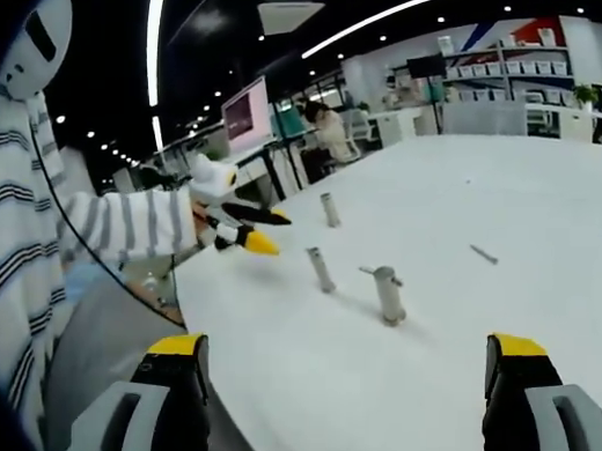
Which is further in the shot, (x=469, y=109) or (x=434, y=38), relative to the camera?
(x=434, y=38)

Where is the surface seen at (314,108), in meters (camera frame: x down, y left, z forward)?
(-1.163, -0.100, 2.238)

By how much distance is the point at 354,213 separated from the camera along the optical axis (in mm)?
492

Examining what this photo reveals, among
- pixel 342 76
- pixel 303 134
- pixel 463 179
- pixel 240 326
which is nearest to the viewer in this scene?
pixel 240 326

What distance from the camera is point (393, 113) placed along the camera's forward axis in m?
3.002

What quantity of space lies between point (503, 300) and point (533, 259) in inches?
3.33

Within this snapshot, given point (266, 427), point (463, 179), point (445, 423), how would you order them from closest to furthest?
point (445, 423)
point (266, 427)
point (463, 179)

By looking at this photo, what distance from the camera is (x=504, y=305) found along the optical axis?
6.81 inches

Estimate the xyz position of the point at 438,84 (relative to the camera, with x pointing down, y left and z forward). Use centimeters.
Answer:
(-238.0, -216.4, 311.1)

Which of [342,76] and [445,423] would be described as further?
[342,76]

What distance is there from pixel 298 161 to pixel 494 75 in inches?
167.56

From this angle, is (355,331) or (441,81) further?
(441,81)

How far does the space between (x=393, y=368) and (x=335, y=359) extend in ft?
0.190

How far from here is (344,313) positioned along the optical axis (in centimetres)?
26.3

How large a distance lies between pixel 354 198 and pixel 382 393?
1.517 ft

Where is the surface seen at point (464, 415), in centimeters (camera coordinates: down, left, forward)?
(14.3, -11.3, 10.9)

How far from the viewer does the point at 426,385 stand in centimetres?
14.9

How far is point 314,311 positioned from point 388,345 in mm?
105

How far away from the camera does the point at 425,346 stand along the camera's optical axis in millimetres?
183

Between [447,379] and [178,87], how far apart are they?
17.880 feet

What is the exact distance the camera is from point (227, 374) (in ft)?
0.766

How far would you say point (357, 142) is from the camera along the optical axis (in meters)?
3.529

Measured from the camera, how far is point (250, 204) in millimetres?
452
